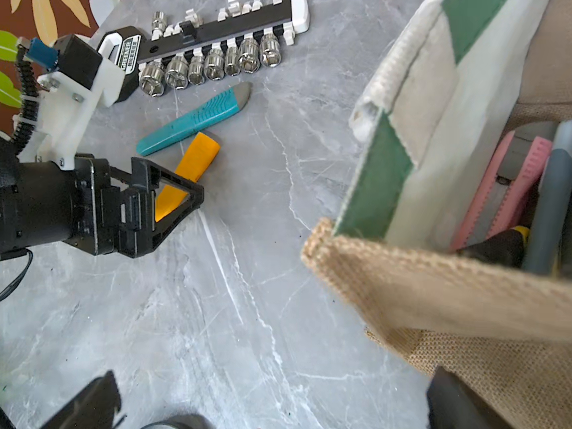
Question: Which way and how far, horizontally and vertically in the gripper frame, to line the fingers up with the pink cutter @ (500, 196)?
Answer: 18.5 centimetres to the right, 2.7 centimetres down.

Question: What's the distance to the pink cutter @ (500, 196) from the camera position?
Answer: About 26.8 centimetres.

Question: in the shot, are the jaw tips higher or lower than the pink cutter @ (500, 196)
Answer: Lower.

